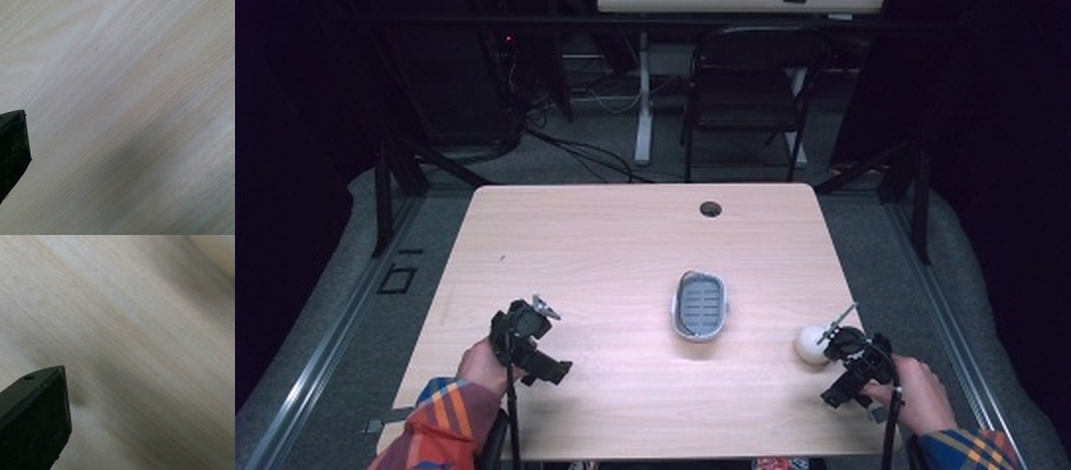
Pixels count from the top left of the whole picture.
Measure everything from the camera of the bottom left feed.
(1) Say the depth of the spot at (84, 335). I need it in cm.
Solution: Roughly 11.2 centimeters
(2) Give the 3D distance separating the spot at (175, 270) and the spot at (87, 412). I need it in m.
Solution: Roughly 0.062 meters
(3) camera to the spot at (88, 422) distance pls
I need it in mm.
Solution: Roughly 120 millimeters
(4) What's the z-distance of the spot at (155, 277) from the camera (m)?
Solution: Roughly 0.105 meters
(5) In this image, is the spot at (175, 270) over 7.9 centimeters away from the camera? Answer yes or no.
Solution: Yes
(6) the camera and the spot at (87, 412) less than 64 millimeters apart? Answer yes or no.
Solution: No
